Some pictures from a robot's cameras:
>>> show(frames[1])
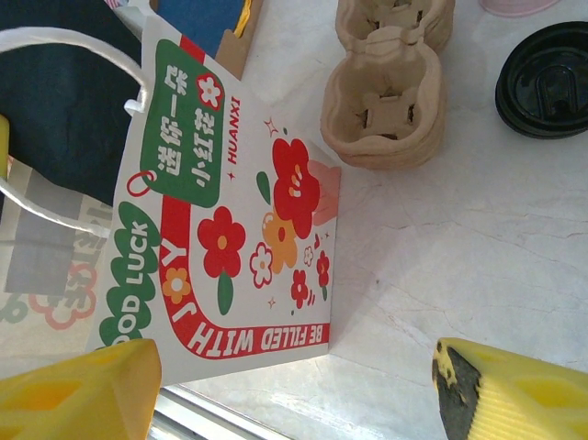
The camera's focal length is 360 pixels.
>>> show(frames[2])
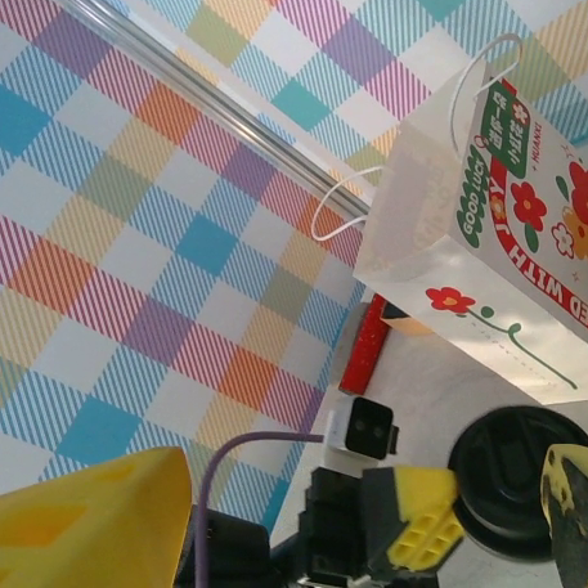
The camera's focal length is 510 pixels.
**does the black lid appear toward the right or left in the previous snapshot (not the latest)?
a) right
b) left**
a

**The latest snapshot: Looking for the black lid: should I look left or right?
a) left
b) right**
b

